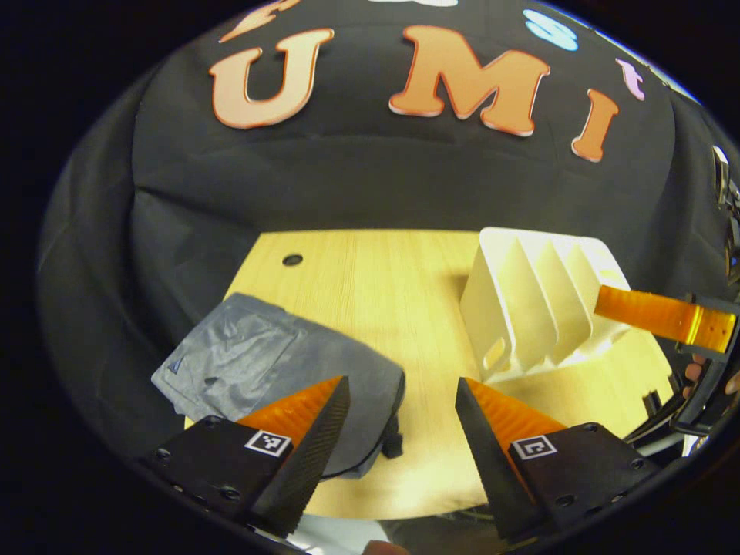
Quick check: how far is pixel (470, 317) from pixel (310, 194)? [centimetres]
=> 54.5 cm
How far would I have to move to get from pixel (580, 333) to pixel (254, 403) in a straight line? [centimetres]
=> 55.3 cm
I want to know how far pixel (344, 364) is from pixel (566, 223). [centimetres]
=> 86.3 cm
Which of these is closer to the viewer: pixel (580, 333) or pixel (470, 317)?
=> pixel (580, 333)
Along the viewing direction, how far away is pixel (326, 210)? [centimetres]
=> 68.4 cm
what is the distance from camera to pixel (310, 194) minus the distance to pixel (254, 403)
[centimetres]
=> 32.8 cm
Pixel (344, 364) or pixel (566, 223), farther from camera?
=> pixel (566, 223)
